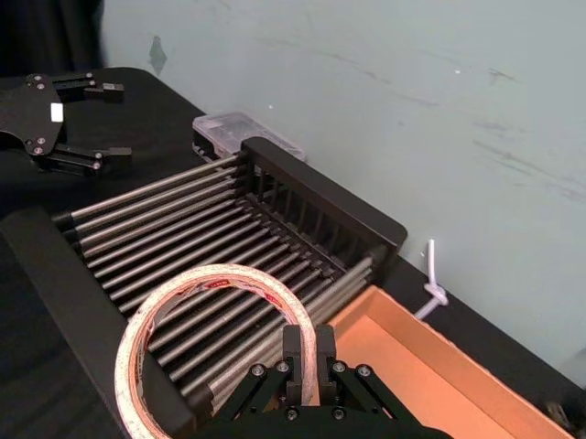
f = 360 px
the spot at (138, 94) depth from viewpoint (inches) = 26.7
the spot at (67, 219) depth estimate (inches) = 11.7
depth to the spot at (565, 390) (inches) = 12.9
